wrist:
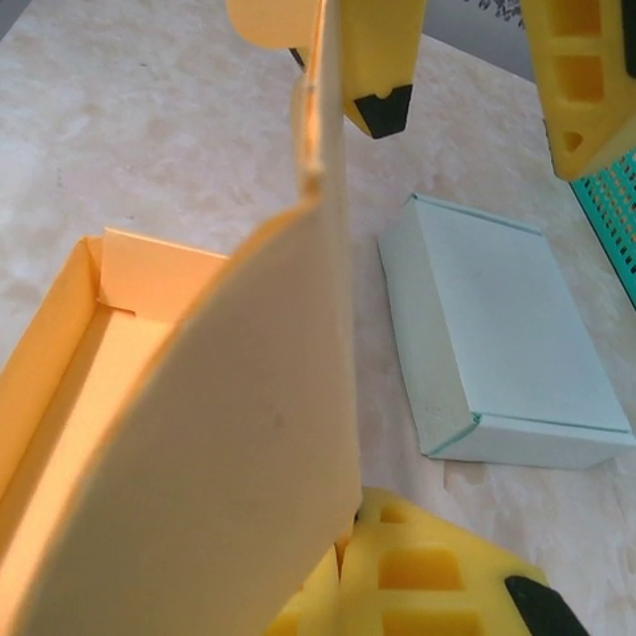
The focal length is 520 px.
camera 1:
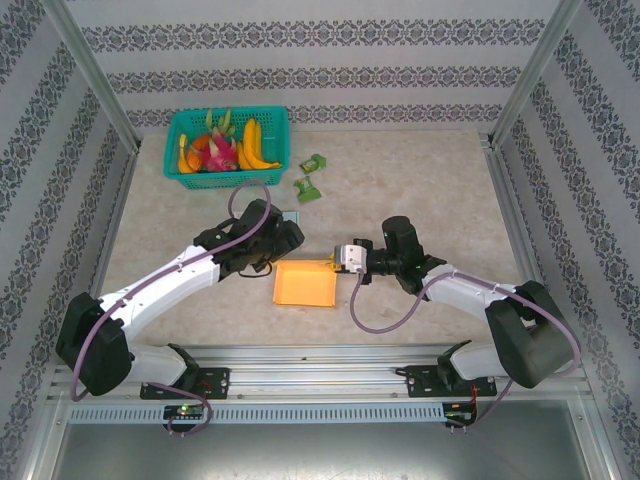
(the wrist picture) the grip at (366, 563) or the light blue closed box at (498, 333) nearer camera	grip
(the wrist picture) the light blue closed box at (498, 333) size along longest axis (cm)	16.7
